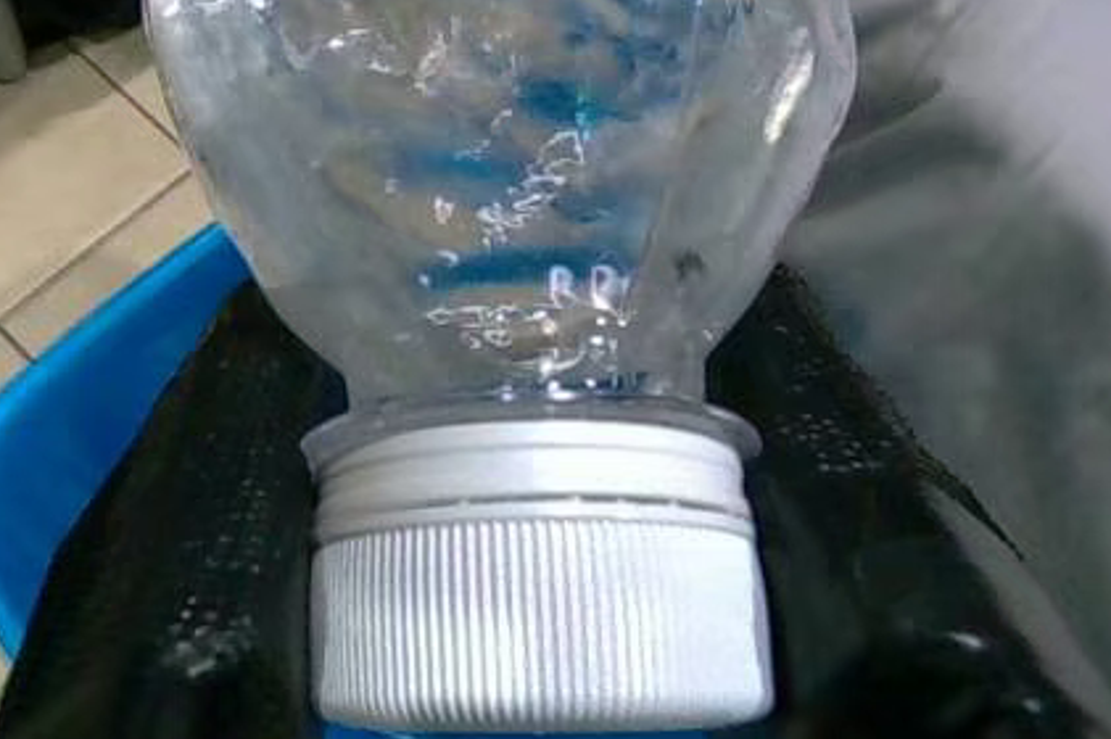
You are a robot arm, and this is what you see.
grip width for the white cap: 0.6 inches
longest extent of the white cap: 1.0 inches
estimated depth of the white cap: 2.3 inches
